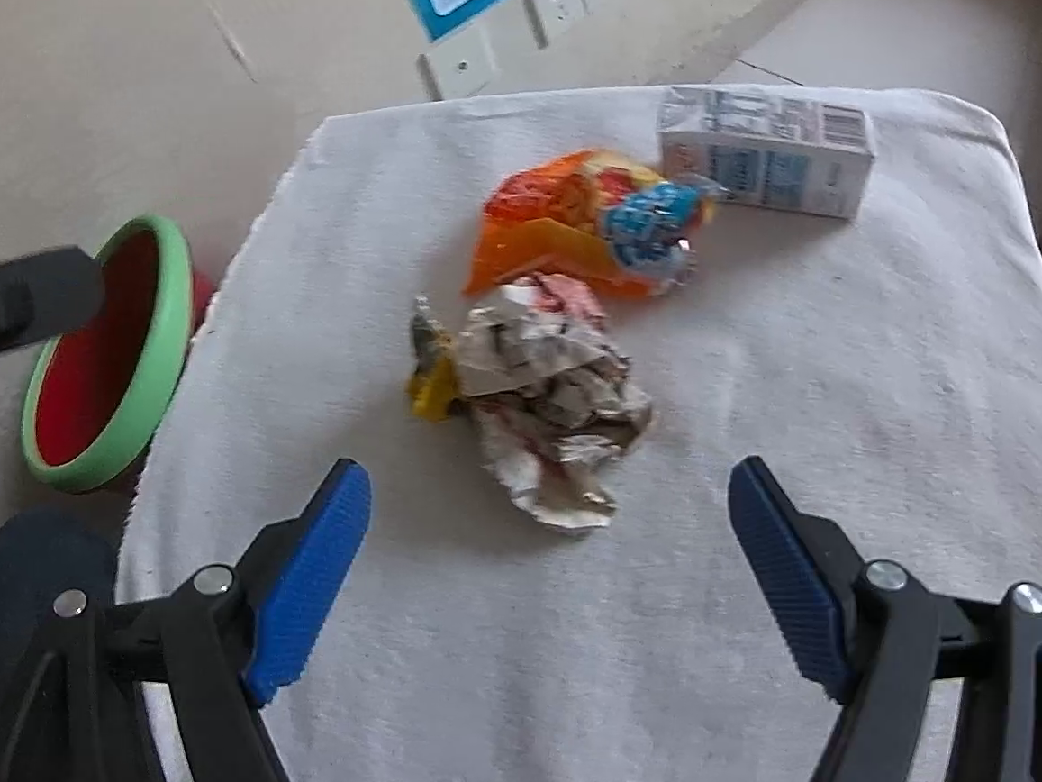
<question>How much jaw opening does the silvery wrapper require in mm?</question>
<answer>68 millimeters, roughly.</answer>
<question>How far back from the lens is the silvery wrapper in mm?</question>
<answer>It's about 224 millimeters away.</answer>
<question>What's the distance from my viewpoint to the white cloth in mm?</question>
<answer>I'd say 183 millimeters.</answer>
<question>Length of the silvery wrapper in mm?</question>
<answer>It measures roughly 104 millimeters.</answer>
